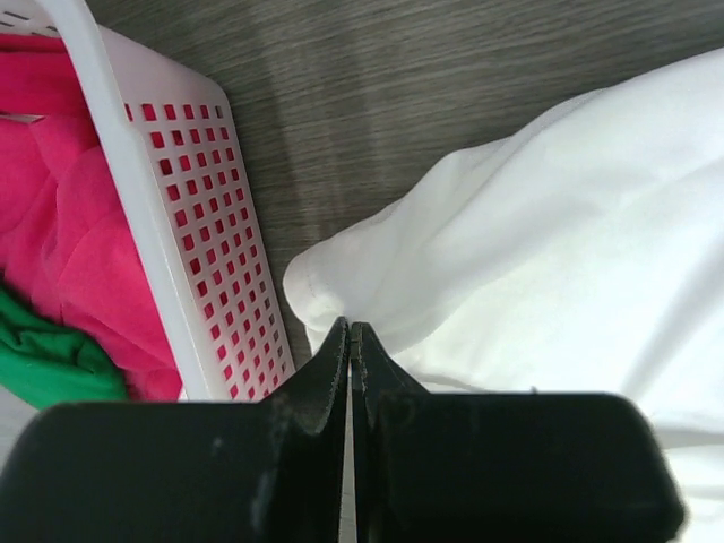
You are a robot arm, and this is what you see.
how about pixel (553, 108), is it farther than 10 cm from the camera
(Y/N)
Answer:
Y.
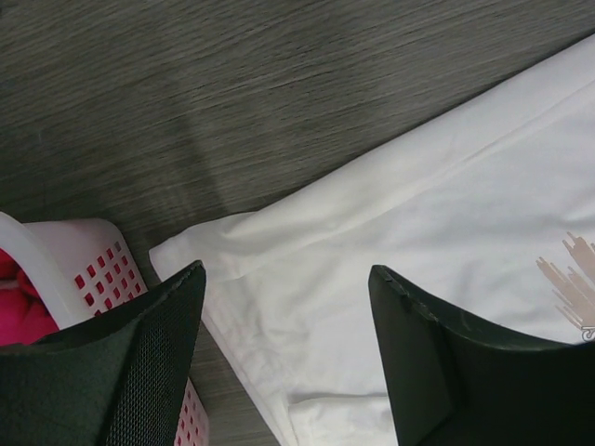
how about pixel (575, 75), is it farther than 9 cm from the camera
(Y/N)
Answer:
Y.
